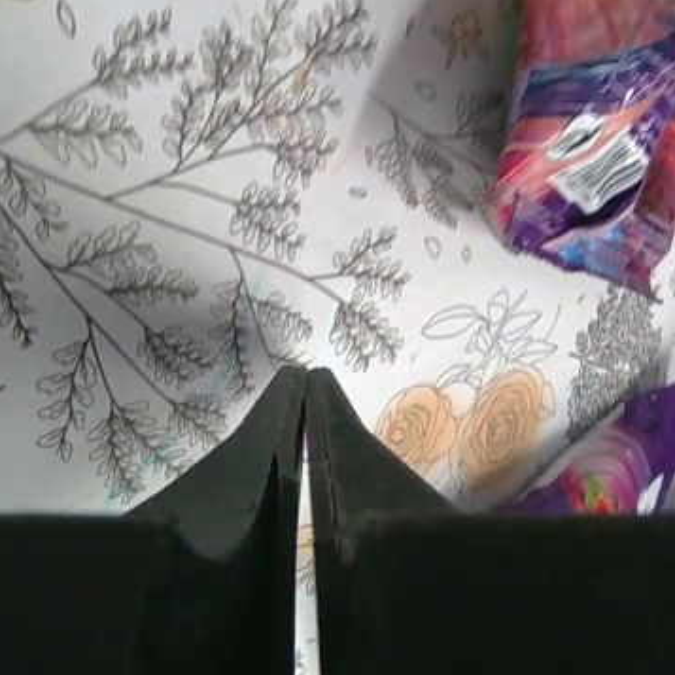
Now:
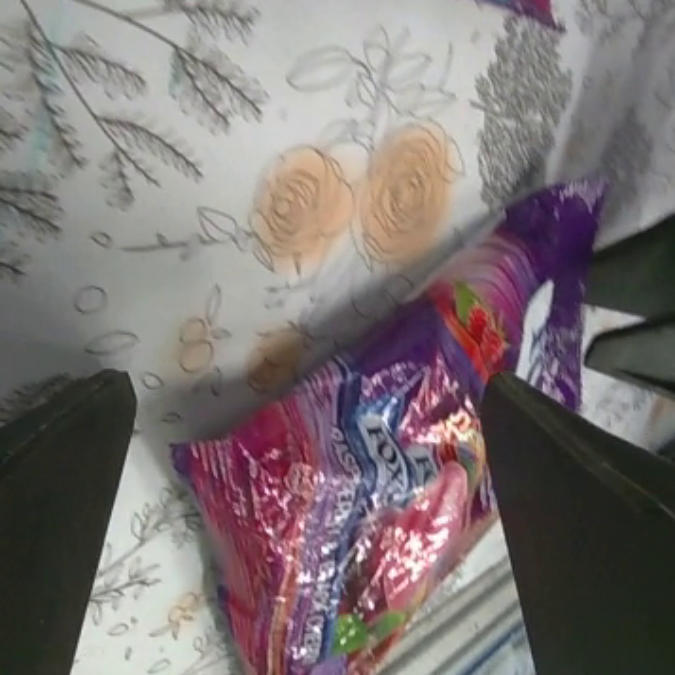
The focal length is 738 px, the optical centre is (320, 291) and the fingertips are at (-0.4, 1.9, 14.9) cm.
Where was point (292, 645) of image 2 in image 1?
out of view
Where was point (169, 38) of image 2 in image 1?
[338, 295]
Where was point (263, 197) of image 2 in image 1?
[383, 425]
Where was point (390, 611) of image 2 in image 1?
out of view
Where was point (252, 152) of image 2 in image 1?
[382, 387]
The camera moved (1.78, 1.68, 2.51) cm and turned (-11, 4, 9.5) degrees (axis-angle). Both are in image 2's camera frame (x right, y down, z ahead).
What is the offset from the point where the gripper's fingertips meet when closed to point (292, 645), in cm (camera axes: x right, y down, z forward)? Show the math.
Same point in image 1: out of view, so can't triangulate
Depth by eye ≈ 19.3 cm
Right of the camera = (x - centre x) × depth / focal length = (292 - 320) × 19.3 / 738 = -0.7 cm
Down from the camera = (y - centre y) × depth / focal length = (645 - 291) × 19.3 / 738 = 9.3 cm
Offset = (right, down, depth) - fingertips = (-0.7, 9.3, 19.3) - (-0.4, 1.9, 14.9) = (-0.3, 7.4, 4.4) cm
If I closed now, would that point be between the fingertips? no
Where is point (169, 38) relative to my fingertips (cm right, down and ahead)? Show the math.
Same point in image 1: (338, 295)
Lens distortion: small
Corrected for the turn = (338, 295) rotated by (11, -4, -9.5) degrees = (275, 153)
Shift in y = 153 - 38 = 115 px
Pixels from centre = 153 - 291 = -138 px
Depth = (focal length × move down - pixels from centre × move ahead) / shift = (738 × 1.68 - (-138) × 2.51) / 115 = (1239.84 - (-346.38)) / 115 = 1586.22 / 115 = 13.8 cm
Right of the camera = (x - centre x) × depth / focal length = (169 - 320) × 13.8 / 738 = -2.8 cm
Down from the camera = (y - centre y) × depth / focal length = (38 - 291) × 13.8 / 738 = -4.7 cm
Offset = (right, down, depth) - fingertips = (-2.8, -4.7, 13.8) - (-0.4, 1.9, 14.9) = (-2.4, -6.6, -1.1) cm
If I closed now, would that point be between the fingertips? no
